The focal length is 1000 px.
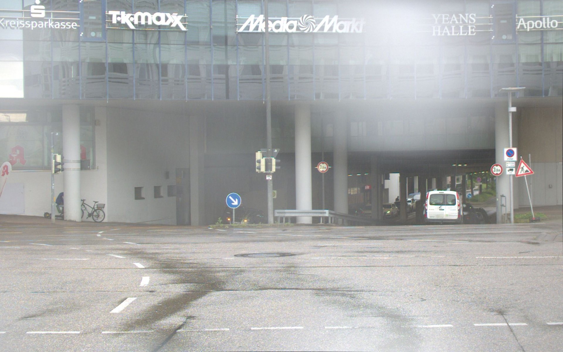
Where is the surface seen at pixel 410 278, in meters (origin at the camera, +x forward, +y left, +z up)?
(14.34, -1.87, -1.50)

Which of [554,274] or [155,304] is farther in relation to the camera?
[554,274]

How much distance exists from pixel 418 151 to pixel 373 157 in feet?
10.9

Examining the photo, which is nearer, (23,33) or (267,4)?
(23,33)

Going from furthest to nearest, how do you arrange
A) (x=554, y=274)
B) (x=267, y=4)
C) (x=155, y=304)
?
(x=267, y=4) → (x=554, y=274) → (x=155, y=304)

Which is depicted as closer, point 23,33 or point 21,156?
point 23,33

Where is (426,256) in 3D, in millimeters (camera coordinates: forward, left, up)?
(18862, -2753, -1567)

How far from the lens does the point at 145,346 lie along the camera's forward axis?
8827 mm

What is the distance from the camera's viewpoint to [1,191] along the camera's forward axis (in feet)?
158

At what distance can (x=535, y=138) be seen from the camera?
55070mm

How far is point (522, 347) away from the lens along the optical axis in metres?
8.48

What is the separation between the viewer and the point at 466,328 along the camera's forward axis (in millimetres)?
9531

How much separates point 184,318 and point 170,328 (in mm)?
820

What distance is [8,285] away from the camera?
14.2 meters

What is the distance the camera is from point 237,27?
46433 millimetres

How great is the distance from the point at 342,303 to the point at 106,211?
128ft

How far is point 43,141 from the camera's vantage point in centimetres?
4871

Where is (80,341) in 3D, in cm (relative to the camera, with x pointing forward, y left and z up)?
(907, 180, -151)

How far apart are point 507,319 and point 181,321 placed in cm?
329

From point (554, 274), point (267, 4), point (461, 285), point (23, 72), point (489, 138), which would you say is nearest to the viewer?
point (461, 285)

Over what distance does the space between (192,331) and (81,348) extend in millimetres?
1345

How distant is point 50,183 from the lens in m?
48.8

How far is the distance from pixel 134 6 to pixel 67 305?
120 feet
